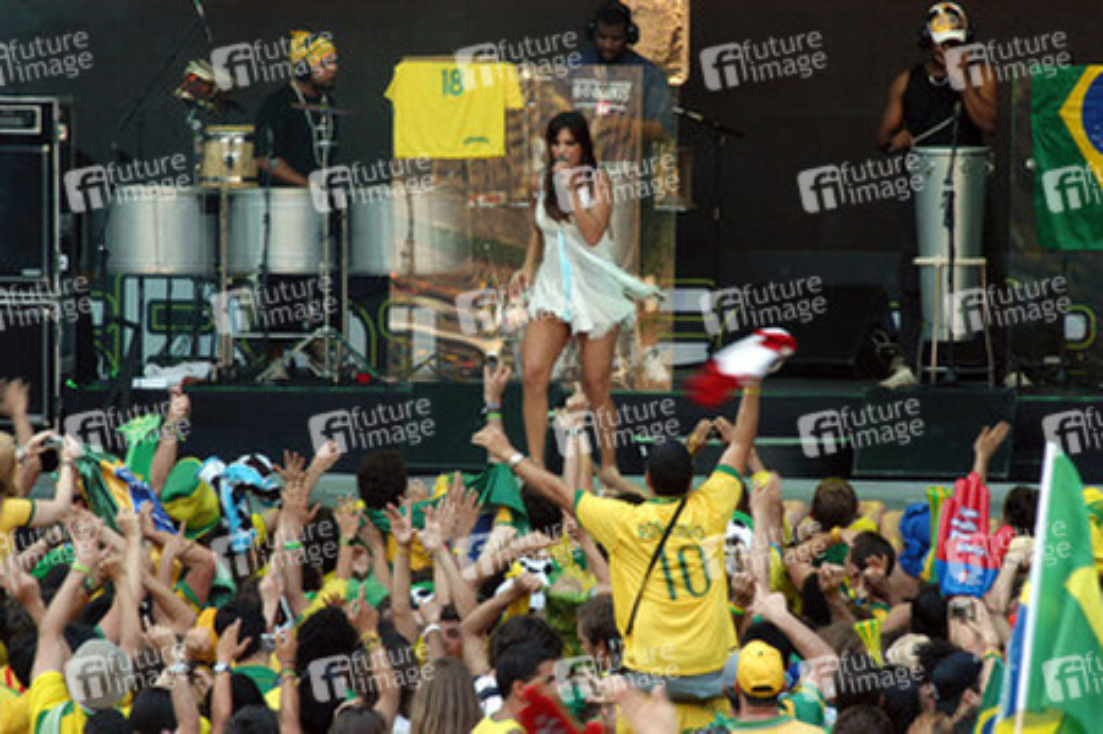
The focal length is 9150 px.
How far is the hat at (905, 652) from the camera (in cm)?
3530.0
